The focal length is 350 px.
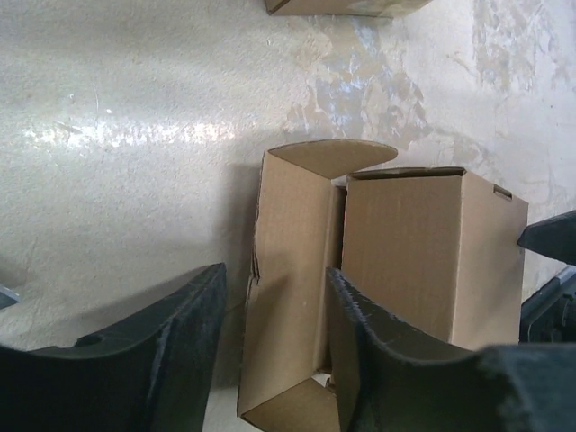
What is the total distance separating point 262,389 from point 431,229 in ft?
0.32

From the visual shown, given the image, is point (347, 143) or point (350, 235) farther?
point (350, 235)

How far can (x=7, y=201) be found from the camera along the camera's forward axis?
0.11 m

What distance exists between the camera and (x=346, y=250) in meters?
0.17

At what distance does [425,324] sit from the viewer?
0.14m

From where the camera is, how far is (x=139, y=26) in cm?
13.0

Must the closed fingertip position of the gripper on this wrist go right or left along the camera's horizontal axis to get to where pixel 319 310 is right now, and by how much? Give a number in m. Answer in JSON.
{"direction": "right", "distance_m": 0.021}

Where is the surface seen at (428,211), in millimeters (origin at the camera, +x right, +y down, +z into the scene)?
(57, -3, 147)

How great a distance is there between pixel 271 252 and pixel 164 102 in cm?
7.4

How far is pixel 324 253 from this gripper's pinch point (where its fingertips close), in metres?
0.04

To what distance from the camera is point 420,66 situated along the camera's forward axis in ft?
0.79

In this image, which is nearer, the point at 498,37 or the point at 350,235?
the point at 350,235

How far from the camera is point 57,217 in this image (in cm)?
11.6

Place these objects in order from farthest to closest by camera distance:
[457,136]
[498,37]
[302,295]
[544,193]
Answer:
1. [544,193]
2. [498,37]
3. [457,136]
4. [302,295]

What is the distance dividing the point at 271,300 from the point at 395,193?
0.07m

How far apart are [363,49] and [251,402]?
0.20 metres

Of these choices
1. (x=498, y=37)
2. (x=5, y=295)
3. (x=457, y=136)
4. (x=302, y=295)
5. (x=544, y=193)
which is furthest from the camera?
(x=544, y=193)

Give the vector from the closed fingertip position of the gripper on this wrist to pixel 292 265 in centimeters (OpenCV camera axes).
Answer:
(0.7, -0.3, 1.0)

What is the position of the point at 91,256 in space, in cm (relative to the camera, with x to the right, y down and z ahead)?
(-7.1, 1.3, 12.2)

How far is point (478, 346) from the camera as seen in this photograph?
15.7 centimetres

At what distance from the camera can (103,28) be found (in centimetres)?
12.3

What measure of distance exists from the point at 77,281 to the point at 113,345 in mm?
63

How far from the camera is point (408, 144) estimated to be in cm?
23.4

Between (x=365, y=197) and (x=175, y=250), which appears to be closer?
(x=175, y=250)

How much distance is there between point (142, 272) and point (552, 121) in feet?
1.55

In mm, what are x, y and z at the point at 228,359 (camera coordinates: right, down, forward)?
(-29, 63, 156)

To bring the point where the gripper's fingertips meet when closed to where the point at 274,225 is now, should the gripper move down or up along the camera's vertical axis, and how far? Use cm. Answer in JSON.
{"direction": "up", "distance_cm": 2.2}
